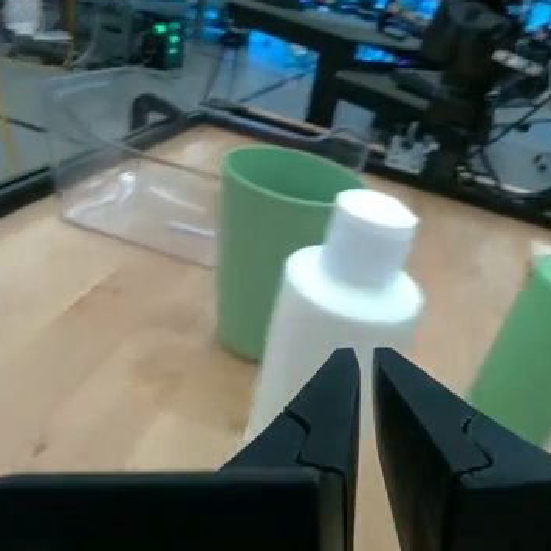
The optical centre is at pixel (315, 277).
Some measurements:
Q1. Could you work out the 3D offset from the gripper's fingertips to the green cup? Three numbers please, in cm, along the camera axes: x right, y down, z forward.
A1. (-3.0, -5.4, 15.2)

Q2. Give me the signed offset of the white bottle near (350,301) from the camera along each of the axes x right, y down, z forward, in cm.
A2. (1.1, 0.8, 16.3)

